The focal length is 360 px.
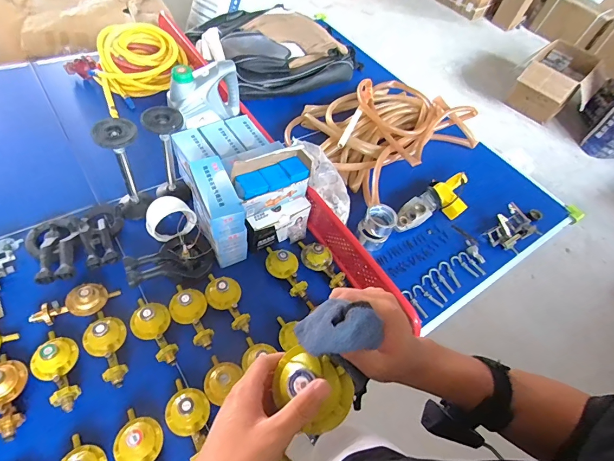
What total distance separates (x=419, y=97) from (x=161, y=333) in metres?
1.318

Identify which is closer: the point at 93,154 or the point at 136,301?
the point at 136,301

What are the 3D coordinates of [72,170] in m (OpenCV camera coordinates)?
(-0.708, -0.182, 1.038)

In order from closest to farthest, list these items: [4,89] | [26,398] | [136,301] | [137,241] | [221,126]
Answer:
[26,398], [136,301], [137,241], [221,126], [4,89]

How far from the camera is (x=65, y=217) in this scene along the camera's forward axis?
35.66 inches

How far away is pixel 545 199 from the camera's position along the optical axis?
1370mm

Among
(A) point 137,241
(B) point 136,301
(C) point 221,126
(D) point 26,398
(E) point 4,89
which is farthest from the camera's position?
(E) point 4,89

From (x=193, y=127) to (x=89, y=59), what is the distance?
2.323 feet

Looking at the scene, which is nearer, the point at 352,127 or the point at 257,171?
the point at 257,171

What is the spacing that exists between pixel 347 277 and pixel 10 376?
0.766 m

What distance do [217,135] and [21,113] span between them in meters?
0.697

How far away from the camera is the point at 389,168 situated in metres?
1.254

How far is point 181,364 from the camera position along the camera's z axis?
780mm

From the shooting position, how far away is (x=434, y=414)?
42.8cm

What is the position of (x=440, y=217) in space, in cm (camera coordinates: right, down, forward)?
(44.1, -4.4, 119.7)

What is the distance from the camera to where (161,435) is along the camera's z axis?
66.9cm

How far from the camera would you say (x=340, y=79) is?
1524mm

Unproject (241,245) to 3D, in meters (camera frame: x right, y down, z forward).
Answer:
(-0.167, 0.039, 0.902)

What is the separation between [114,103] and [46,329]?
2.713 ft

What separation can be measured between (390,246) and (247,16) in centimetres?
132.9

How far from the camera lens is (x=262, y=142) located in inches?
40.83

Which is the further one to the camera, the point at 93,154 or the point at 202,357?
the point at 93,154

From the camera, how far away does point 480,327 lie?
2.260 m
